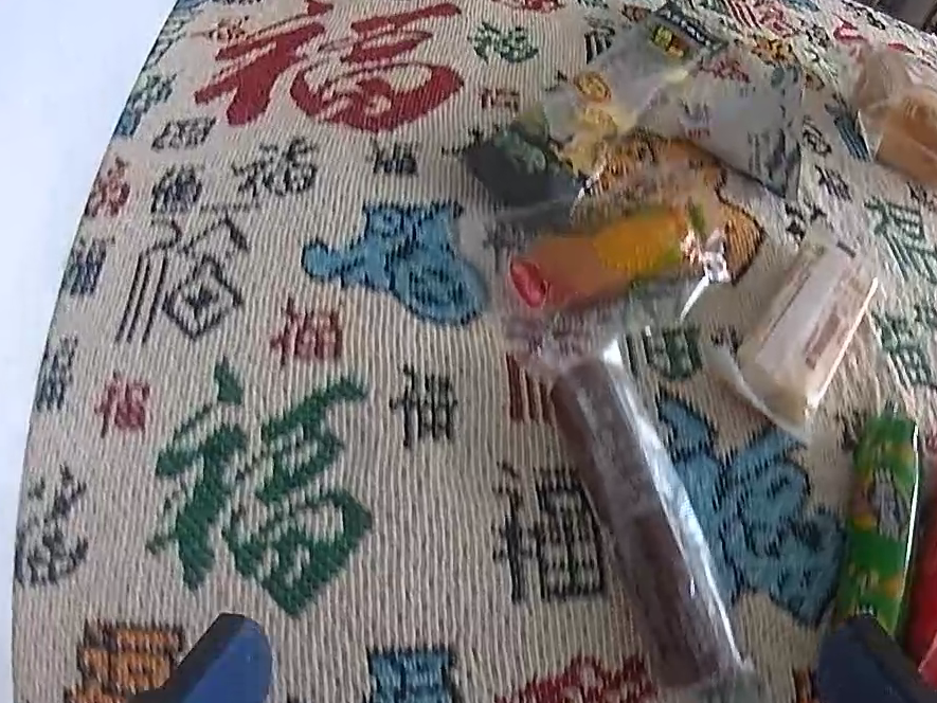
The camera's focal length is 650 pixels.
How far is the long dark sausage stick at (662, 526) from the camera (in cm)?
17.3
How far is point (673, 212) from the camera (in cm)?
21.3
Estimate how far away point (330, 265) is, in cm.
20.1
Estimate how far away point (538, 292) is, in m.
0.202
